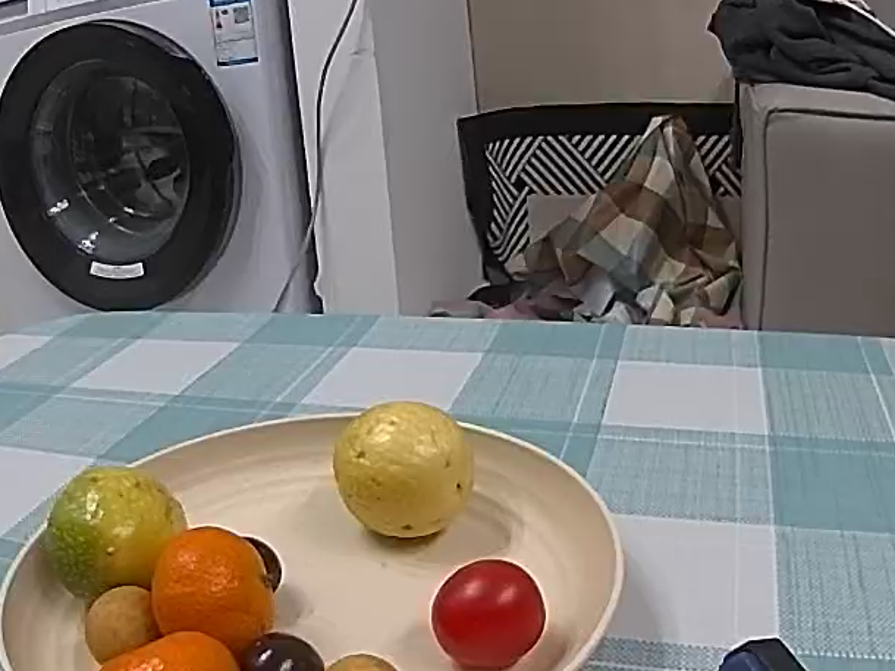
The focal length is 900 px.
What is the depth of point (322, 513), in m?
0.34
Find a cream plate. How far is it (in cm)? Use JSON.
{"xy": [558, 517], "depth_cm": 30.2}
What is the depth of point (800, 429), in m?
0.37
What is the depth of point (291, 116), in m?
1.29
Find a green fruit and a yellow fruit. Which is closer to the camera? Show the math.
Green fruit: at (113, 527), depth ≈ 27.0 cm
Yellow fruit: at (404, 469), depth ≈ 29.7 cm
Depths: 27.0 < 29.7
Closer to the camera: green fruit
